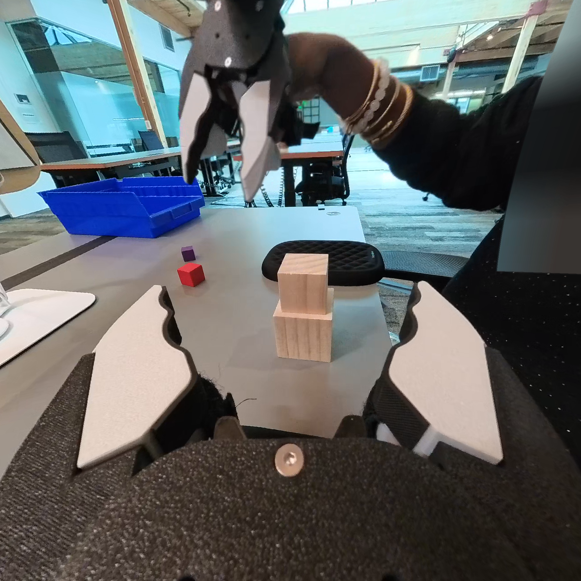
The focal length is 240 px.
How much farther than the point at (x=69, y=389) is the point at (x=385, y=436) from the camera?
By about 97mm.
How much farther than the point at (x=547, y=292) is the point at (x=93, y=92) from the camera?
By about 4158mm.
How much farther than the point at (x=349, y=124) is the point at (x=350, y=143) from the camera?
By about 1678mm.
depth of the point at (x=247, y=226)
I'd say 590mm.
